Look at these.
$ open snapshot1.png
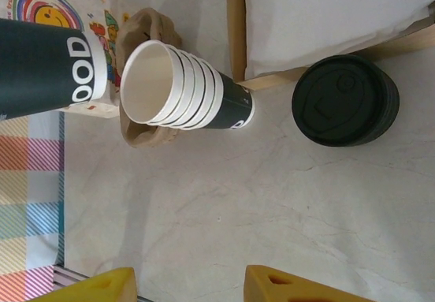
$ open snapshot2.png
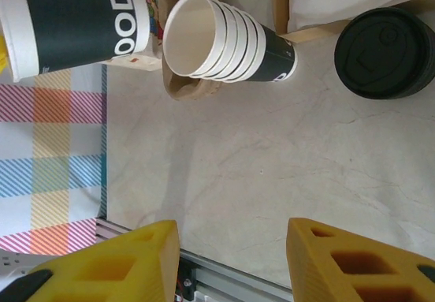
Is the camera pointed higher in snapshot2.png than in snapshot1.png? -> no
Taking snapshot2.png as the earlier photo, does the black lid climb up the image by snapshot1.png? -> no
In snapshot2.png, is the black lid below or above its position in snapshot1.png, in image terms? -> above
